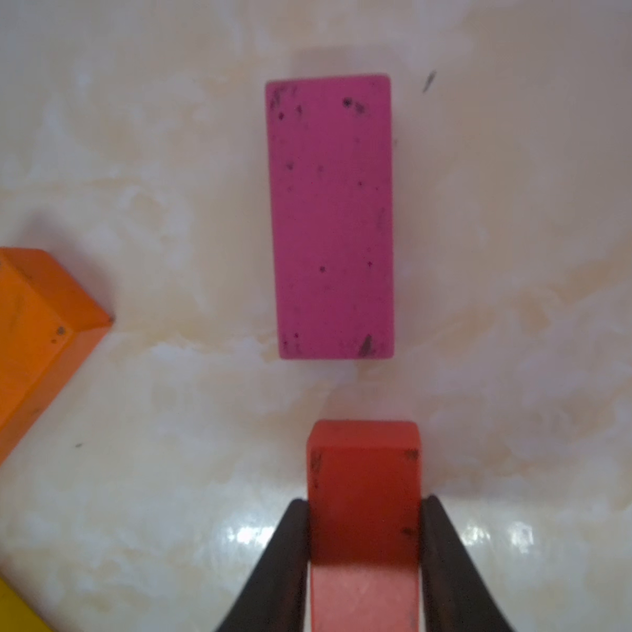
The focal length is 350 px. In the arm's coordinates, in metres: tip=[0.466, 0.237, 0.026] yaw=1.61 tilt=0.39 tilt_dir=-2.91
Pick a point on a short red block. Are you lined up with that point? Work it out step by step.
Short red block: pixel (364, 475)
Spot straight below the gripper: (358, 519)
Offset right in the picture ≈ 0.003 m
Offset up in the picture ≈ 0.015 m
Picture right, in the arm's axes = (cos(yaw), sin(yaw)) = (cos(1.61), sin(1.61)) = (-0.039, 0.999)
Picture up, in the arm's axes = (-sin(yaw), cos(yaw)) = (-0.999, -0.039)
Move = offset right · picture right + offset up · picture up = 0.003 · (-0.039, 0.999) + 0.015 · (-0.999, -0.039) = (-0.015, 0.002) m
New position = tip + move = (0.466, 0.237) + (-0.015, 0.002) = (0.451, 0.239) m
Distance to move = √((-0.015)² + 0.002²) = 0.015 m
Lined up (within 0.02 m)? 0.015 < 0.02, so yes
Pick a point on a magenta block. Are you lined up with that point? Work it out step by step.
Magenta block: pixel (332, 217)
Spot straight below the gripper: (358, 519)
Offset right in the picture ≈ -0.006 m
Offset up in the picture ≈ 0.073 m
Picture right, in the arm's axes = (cos(yaw), sin(yaw)) = (cos(1.61), sin(1.61)) = (-0.039, 0.999)
Picture up, in the arm's axes = (-sin(yaw), cos(yaw)) = (-0.999, -0.039)
Move = offset right · picture right + offset up · picture up = -0.006 · (-0.039, 0.999) + 0.073 · (-0.999, -0.039) = (-0.073, -0.009) m
New position = tip + move = (0.466, 0.237) + (-0.073, -0.009) = (0.393, 0.228) m
Distance to move = √((-0.073)² + (-0.009)²) = 0.074 m
Lined up (within 0.02 m)? 0.074 ≥ 0.02, so no
